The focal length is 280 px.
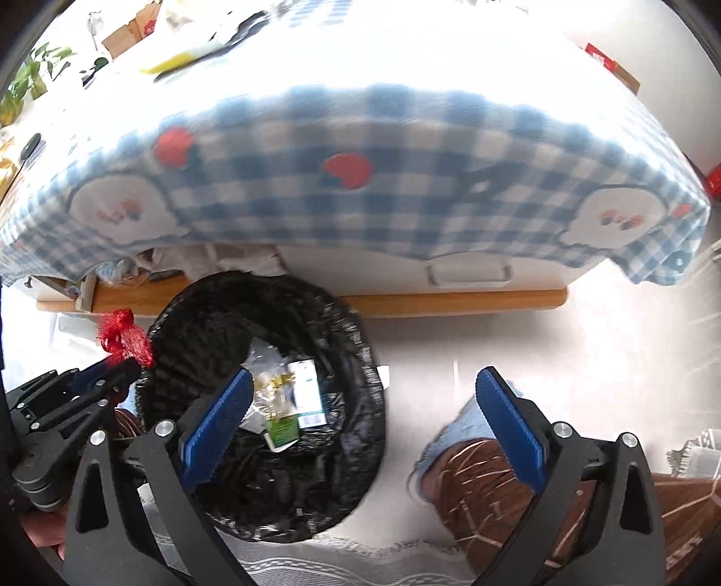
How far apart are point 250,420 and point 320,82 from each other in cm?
47.0

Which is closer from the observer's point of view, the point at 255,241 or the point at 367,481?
the point at 255,241

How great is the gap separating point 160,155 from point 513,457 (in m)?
0.186

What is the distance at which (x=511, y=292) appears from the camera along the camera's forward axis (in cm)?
36.3

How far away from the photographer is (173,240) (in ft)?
0.529

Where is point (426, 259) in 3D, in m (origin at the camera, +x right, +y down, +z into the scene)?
(0.041, -0.024, 0.192)

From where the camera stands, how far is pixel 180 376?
0.284 metres

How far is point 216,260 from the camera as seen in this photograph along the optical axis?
244 millimetres

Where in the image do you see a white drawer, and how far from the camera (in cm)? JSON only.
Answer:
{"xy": [469, 273], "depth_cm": 29.0}

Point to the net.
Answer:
(122,336)

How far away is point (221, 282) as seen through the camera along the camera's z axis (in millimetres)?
264

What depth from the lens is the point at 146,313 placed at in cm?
35.5

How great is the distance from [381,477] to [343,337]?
0.340 metres

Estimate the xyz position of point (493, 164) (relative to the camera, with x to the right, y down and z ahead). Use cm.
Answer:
(5.7, -5.8, 10.7)

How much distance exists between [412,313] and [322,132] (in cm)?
28.9

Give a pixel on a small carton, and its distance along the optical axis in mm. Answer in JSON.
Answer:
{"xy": [307, 392], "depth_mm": 410}

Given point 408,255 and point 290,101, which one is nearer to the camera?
point 290,101

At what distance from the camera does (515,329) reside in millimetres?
518

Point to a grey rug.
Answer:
(361, 564)

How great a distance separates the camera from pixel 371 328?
0.523 meters
